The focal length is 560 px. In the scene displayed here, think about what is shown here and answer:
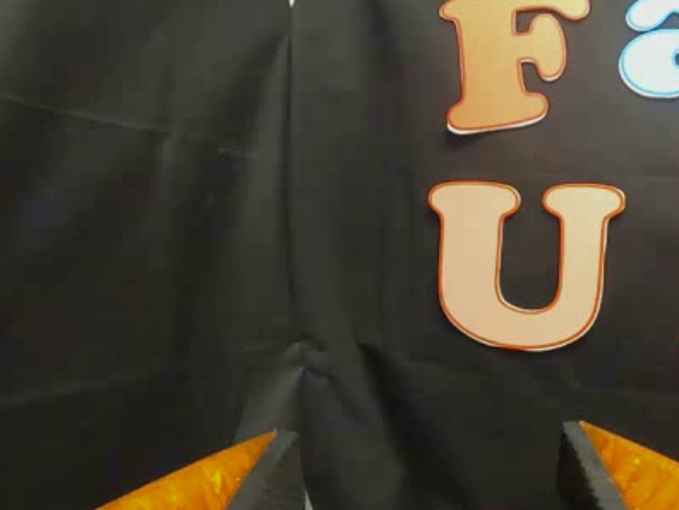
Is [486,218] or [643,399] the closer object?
[643,399]

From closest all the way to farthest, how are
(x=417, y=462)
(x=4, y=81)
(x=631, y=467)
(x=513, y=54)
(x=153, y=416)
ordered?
(x=631, y=467)
(x=4, y=81)
(x=153, y=416)
(x=513, y=54)
(x=417, y=462)

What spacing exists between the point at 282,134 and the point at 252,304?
0.402 metres

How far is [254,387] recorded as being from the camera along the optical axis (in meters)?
1.001

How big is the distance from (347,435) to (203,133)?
2.434 feet

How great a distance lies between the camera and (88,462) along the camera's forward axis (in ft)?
2.019

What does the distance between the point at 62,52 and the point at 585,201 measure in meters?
0.808

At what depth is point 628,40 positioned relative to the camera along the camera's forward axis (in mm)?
765

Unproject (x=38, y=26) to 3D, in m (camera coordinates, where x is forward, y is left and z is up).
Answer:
(0.535, 0.375, 0.290)

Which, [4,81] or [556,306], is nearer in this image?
[4,81]

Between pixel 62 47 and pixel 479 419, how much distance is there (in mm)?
946

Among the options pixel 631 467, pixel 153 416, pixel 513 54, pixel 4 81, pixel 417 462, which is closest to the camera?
pixel 631 467

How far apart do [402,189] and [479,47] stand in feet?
1.119

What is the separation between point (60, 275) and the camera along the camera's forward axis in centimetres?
60.6

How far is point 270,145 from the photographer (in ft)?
3.528

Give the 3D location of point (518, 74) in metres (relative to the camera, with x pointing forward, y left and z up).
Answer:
(0.884, -0.314, 0.361)

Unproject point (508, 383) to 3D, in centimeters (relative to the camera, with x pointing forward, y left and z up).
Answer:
(91.6, -29.0, -26.5)

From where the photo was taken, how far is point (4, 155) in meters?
0.521

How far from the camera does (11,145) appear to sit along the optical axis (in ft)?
1.731

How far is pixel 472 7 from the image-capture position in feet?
3.048

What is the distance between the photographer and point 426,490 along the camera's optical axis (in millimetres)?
1058

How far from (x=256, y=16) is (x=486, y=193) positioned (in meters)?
0.613

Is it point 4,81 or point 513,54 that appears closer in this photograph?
point 4,81
